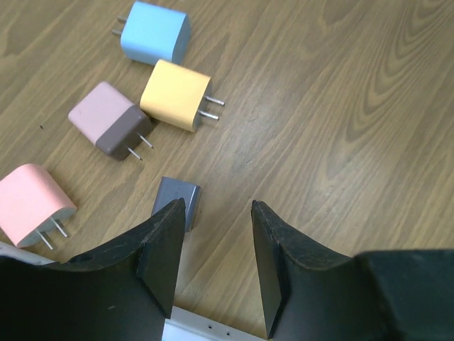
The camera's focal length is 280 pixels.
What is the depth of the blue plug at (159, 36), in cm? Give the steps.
Physical size ≈ 5.0 cm
Endpoints: (124, 27), (187, 43)
Size in the image = √((187 − 124)² + (43 − 27)²) = 65 px
Distance from the camera = focal length × physical size ÷ size in the image = 280 × 5.0 ÷ 65 = 21.5 cm
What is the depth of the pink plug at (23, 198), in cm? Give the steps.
Physical size ≈ 4.6 cm
Endpoints: (6, 177), (49, 230)
Size in the image = √((49 − 6)² + (230 − 177)²) = 68 px
Distance from the camera = focal length × physical size ÷ size in the image = 280 × 4.6 ÷ 68 = 18.9 cm
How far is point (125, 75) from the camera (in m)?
0.231
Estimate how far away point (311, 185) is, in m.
0.221
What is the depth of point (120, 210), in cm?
21.3
